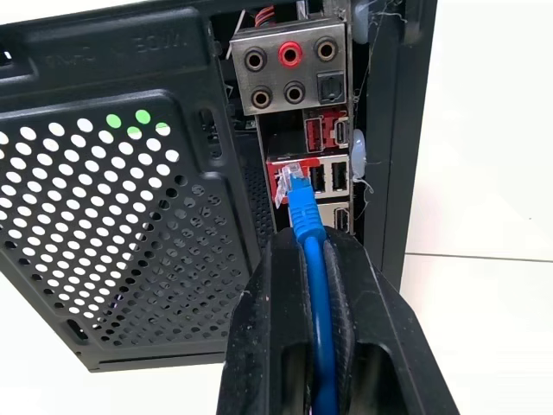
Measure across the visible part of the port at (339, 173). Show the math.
Actual size ≈ 1.2 cm
Opposite edges: (339, 162), (339, 190)
Size in pixels = 190 − 162 = 28 px
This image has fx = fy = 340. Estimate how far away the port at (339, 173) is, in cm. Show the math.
Distance from the camera = focal length × actual size / size in pixels = 340 × 1.2 / 28 = 14.6 cm
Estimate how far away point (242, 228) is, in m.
0.149
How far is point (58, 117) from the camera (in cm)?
11.6
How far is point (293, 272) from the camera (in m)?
0.071
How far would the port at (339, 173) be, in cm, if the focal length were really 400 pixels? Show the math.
Distance from the camera = focal length × actual size / size in pixels = 400 × 1.2 / 28 = 17.1 cm
